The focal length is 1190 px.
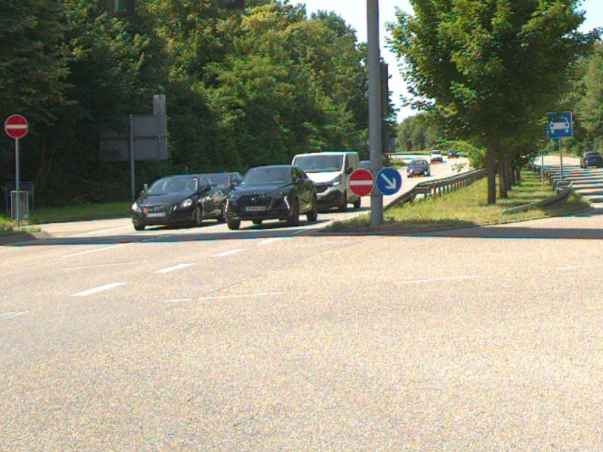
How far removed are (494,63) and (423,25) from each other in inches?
117

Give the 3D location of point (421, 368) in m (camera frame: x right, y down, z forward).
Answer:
(0.89, 1.01, 8.89)

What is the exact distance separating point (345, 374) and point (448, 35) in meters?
24.6

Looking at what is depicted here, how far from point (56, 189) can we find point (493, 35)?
104 feet

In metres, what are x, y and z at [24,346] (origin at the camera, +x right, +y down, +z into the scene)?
(-2.35, 0.97, 10.63)

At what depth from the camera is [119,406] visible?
7918 mm

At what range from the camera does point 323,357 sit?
9610 mm

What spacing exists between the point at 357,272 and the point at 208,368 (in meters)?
7.57

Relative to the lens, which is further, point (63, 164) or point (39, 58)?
point (63, 164)

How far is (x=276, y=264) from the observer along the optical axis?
1811 cm

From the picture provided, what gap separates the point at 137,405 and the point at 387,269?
946 cm

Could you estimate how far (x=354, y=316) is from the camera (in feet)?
39.1

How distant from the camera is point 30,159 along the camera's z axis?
57414 millimetres

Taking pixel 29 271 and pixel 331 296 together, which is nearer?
pixel 331 296

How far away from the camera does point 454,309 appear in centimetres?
1231

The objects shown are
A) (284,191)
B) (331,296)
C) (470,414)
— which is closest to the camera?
(470,414)

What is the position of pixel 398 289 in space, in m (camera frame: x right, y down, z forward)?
(1.18, 0.73, 14.42)

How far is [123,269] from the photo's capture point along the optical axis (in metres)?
19.5

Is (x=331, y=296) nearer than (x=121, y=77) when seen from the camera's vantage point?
Yes

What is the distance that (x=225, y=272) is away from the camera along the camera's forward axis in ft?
56.2

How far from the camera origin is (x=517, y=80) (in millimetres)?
33014

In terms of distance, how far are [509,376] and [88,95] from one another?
163ft

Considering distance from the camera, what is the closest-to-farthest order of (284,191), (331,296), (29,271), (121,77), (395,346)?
(395,346) < (331,296) < (29,271) < (284,191) < (121,77)
